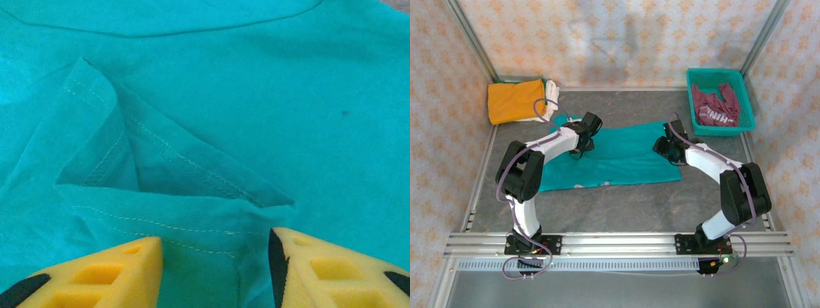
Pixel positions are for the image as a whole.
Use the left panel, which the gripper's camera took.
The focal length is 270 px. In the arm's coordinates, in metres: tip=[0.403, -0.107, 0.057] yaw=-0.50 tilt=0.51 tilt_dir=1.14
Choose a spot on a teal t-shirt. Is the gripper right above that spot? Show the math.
Teal t-shirt: at (284, 93)
Going straight down, the gripper lands at: (215, 243)
Offset right in the image ≈ 0.033 m
Offset up in the image ≈ 0.060 m
Image right, in the arm's axes = (cos(yaw), sin(yaw)) = (cos(-0.50), sin(-0.50)) = (0.878, -0.479)
Image up, in the arm's axes = (-sin(yaw), cos(yaw)) = (0.479, 0.878)
Move = offset right × image right + offset up × image up = 0.033 × (0.878, -0.479) + 0.060 × (0.479, 0.878) = (0.058, 0.037) m
Goal = tip + move = (0.403, -0.107) + (0.058, 0.037) = (0.461, -0.070) m
Length of the move = √(0.058² + 0.037²) = 0.069 m
Lined up (within 0.02 m)? 0.069 ≥ 0.02, so no
